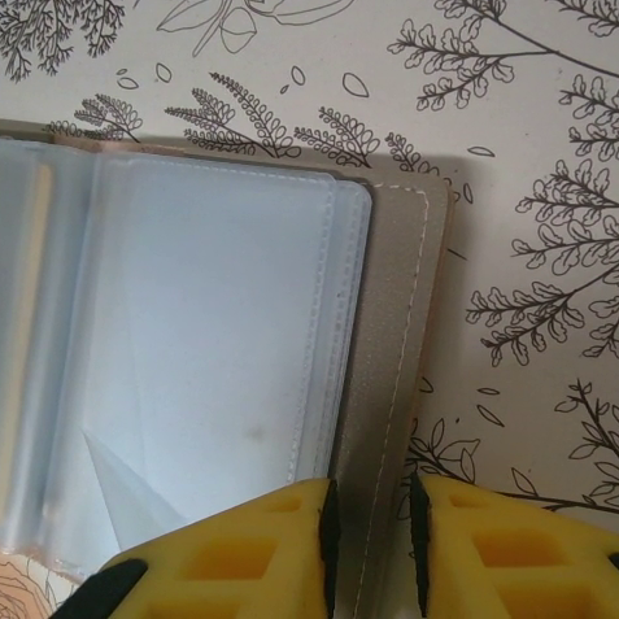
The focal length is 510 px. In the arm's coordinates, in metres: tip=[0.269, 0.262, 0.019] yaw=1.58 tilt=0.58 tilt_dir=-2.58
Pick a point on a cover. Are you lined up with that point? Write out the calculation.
Cover: at (384, 386)
Spot straight below the gripper: (378, 496)
Gap right in the image ≈ 0.002 m
Gap up in the image ≈ 0.021 m
Image right, in the arm's axes = (cos(yaw), sin(yaw)) = (cos(1.58), sin(1.58)) = (-0.009, 1.000)
Image up, in the arm's axes = (-sin(yaw), cos(yaw)) = (-1.000, -0.009)
Move = gap right × image right + gap up × image up = 0.002 × (-0.009, 1.000) + 0.021 × (-1.000, -0.009) = (-0.021, 0.002) m
Target = tip + move = (0.269, 0.262) + (-0.021, 0.002) = (0.248, 0.264) m
Length of the move = √((-0.021)² + 0.002²) = 0.021 m
Lined up (within 0.02 m)? 0.021 ≥ 0.02, so no
